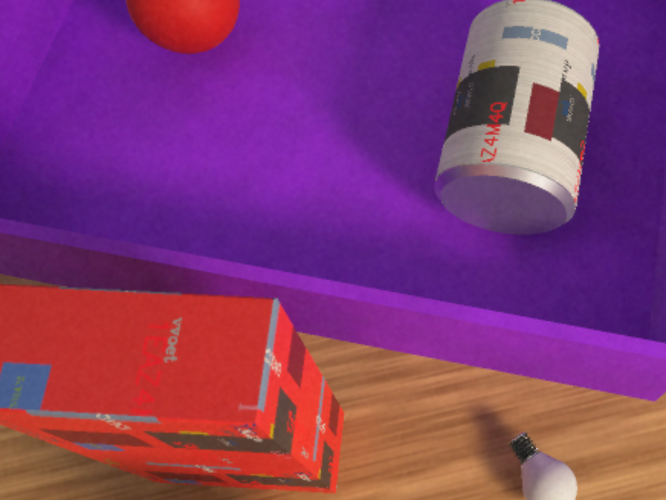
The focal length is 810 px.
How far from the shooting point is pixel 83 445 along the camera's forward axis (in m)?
0.314

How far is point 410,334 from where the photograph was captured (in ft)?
1.298

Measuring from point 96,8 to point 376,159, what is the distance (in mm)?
216

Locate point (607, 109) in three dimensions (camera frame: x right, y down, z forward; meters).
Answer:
(0.163, -0.084, 0.467)

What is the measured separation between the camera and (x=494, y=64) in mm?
407

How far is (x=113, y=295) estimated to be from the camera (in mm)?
266

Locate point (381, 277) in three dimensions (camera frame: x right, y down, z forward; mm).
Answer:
(27, 15, 446)

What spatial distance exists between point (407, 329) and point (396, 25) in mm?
217

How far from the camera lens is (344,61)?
0.503 meters

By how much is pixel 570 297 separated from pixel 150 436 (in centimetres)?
24.0

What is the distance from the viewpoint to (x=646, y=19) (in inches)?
19.22

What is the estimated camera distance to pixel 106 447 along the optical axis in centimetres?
31.3

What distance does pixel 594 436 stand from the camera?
0.401 meters

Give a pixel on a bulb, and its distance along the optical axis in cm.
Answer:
(544, 477), 37.3 cm

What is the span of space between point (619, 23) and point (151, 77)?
29.4 cm
